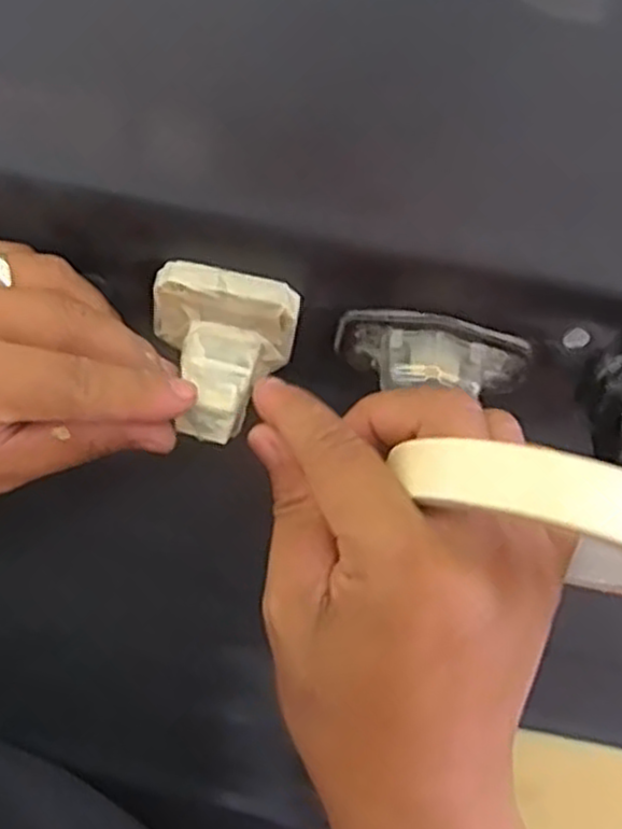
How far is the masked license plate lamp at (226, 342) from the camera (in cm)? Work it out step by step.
Edge pixels: (221, 267), (221, 445)
Physical size: about 6.5 cm
Size in pixels = 445 - 267 = 178 px
Focal length: about 800 px
Depth = focal length * physical size / size in pixels = 800 * 6.5 / 178 = 29.2 cm
